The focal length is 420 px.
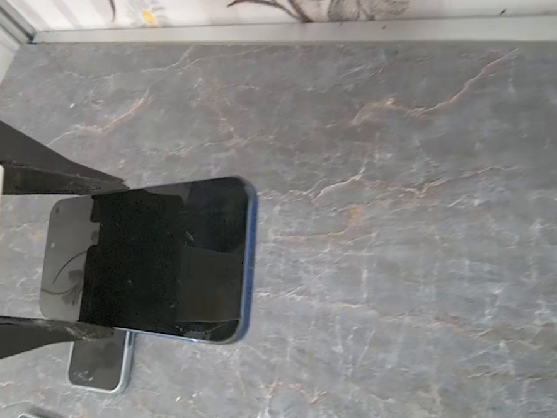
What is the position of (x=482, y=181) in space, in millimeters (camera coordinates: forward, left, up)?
(345, -134, 15)

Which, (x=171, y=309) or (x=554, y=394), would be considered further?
(x=554, y=394)

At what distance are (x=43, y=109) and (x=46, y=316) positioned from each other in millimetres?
450

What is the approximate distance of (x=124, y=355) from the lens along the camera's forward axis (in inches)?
14.52

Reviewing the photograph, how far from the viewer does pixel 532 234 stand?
0.321m

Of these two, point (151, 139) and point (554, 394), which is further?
point (151, 139)

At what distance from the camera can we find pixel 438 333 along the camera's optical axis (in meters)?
0.312

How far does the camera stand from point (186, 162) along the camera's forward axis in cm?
44.7

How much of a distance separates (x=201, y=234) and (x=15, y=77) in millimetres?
655

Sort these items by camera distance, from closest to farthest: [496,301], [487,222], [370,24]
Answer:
[496,301] → [487,222] → [370,24]

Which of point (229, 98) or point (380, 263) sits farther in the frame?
point (229, 98)

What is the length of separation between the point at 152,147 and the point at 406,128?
0.836 ft

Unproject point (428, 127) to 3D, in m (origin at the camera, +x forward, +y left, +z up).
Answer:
(0.374, -0.107, 0.056)

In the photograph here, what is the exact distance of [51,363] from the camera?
1.325 ft

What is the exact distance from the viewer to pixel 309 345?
0.333 m

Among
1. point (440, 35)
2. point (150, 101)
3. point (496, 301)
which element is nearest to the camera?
point (496, 301)

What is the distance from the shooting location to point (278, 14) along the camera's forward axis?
19.62 inches

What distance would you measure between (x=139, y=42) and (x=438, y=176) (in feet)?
1.337

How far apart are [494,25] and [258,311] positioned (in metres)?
0.282

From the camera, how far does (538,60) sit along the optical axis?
368 mm

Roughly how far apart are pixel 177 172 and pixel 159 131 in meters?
0.064

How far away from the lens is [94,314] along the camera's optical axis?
220 mm

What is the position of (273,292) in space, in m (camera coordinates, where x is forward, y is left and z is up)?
(0.359, 0.007, -0.065)
